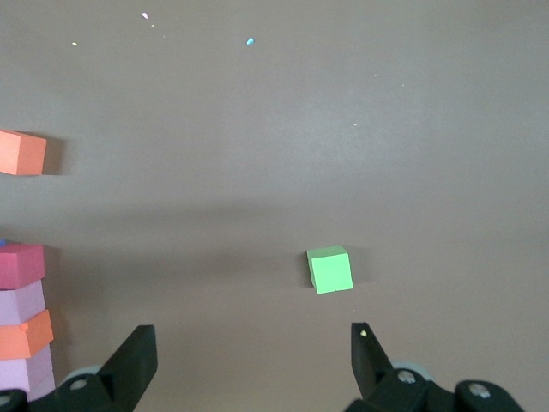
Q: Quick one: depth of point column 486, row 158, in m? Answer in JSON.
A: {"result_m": 0.569}
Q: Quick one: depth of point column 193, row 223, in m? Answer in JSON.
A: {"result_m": 0.582}
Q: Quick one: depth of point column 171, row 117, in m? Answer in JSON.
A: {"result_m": 0.561}
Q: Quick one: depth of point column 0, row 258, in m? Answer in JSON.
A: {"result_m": 0.520}
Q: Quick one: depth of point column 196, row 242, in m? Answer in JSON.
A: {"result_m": 0.586}
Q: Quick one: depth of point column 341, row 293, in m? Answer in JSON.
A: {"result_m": 0.597}
